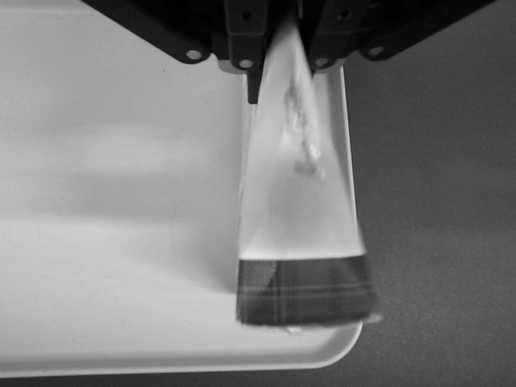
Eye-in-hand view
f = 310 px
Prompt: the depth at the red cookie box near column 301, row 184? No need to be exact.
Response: 123 mm

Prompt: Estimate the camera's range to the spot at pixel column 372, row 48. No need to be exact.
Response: 109 mm

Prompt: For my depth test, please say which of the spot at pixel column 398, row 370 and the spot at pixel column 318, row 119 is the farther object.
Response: the spot at pixel column 398, row 370

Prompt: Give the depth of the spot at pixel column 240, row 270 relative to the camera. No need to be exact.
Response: 140 mm

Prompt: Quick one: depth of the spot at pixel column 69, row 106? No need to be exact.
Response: 229 mm

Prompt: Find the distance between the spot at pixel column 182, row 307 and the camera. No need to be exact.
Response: 204 mm

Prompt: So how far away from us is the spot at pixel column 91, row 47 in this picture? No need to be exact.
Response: 240 mm

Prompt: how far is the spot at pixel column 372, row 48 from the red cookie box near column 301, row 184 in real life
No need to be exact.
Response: 55 mm

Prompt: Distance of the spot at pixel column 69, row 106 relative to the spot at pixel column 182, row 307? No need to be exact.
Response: 167 mm

